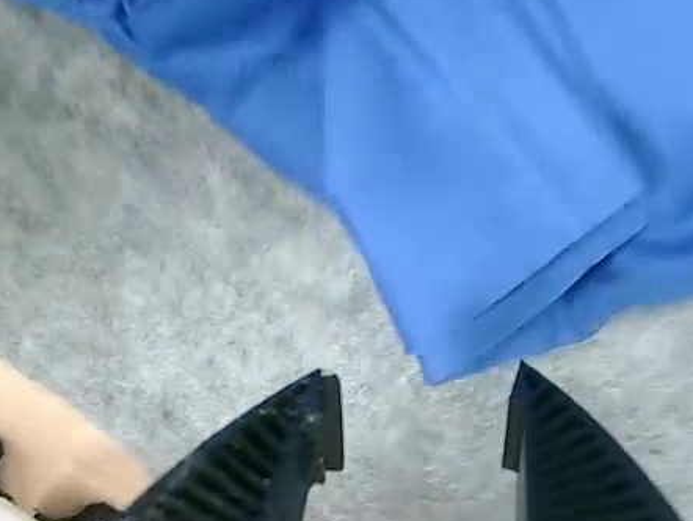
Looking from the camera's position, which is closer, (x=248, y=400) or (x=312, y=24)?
(x=312, y=24)

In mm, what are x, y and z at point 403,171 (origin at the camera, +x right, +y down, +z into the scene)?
(14, -22, 179)

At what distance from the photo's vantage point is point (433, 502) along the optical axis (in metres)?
0.235

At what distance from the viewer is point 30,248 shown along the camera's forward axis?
208mm

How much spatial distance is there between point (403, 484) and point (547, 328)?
7.8 cm

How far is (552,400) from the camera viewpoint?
0.398 ft

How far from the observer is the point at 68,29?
0.179m

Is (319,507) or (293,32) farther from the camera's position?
(319,507)

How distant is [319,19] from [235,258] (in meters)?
0.068

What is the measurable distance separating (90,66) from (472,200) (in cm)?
10.0

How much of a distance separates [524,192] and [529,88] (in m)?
0.025

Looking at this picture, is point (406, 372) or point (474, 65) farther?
point (406, 372)

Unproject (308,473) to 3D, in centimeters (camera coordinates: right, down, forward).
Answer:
(-0.6, 3.6, 11.9)

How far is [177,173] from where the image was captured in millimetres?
192

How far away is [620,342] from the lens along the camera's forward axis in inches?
7.79

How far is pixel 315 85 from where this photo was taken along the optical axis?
177 mm

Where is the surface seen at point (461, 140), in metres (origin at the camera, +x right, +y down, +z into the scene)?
(0.028, -0.029, 0.174)

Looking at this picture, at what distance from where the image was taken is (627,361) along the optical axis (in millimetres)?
200

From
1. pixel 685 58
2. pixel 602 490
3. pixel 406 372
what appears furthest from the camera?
pixel 406 372

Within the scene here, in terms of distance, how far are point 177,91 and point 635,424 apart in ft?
0.527

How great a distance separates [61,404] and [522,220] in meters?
0.157

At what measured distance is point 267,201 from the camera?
0.632 feet

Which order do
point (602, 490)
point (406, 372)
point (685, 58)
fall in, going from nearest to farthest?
point (602, 490), point (685, 58), point (406, 372)
